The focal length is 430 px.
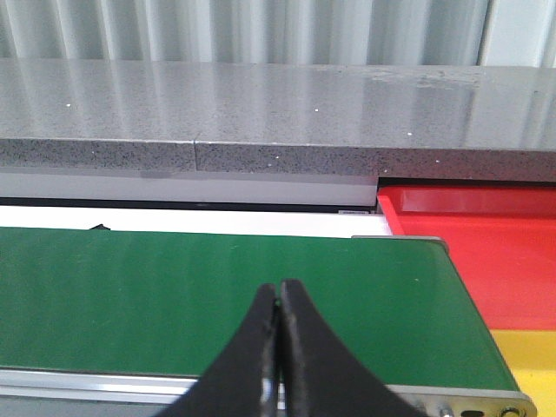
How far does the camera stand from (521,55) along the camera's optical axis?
0.952 metres

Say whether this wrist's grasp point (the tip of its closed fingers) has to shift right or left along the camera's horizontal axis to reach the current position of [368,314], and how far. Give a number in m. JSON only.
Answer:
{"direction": "right", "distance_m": 0.057}

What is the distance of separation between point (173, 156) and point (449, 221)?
34.3cm

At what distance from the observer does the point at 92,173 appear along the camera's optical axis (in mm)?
537

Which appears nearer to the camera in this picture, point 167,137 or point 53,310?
point 53,310

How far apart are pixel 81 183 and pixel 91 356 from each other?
0.355m

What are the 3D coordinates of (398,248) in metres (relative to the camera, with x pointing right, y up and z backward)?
(0.099, -0.040, -0.347)

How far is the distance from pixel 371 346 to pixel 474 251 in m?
0.269

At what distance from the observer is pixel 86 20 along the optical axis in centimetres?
95.1

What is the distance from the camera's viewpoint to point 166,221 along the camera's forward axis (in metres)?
0.529

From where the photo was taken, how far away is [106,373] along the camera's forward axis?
235 mm

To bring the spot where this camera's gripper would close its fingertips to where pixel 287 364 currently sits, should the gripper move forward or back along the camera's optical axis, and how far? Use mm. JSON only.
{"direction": "back", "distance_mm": 29}

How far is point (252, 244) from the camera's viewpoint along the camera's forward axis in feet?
1.145

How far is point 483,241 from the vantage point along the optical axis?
1.593 feet

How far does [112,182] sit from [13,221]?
0.126 m

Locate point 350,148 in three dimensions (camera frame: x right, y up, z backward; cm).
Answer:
(8.7, 5.7, -49.5)

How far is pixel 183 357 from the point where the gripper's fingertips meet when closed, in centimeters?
15.1

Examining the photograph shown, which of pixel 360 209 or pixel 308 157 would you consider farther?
pixel 360 209

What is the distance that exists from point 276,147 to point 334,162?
0.230 feet

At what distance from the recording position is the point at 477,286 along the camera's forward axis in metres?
0.413

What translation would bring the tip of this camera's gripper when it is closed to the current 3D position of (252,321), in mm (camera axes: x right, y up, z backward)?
(-8, 6, 27)

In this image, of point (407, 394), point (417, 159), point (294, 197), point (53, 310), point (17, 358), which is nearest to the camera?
point (407, 394)

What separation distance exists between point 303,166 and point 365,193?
0.295 feet

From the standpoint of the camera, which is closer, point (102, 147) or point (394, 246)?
point (394, 246)

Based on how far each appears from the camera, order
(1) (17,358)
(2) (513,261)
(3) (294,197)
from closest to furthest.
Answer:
(1) (17,358), (2) (513,261), (3) (294,197)

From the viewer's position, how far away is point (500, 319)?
0.326 m

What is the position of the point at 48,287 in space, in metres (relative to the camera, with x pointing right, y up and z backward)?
(-0.158, -0.062, -0.300)
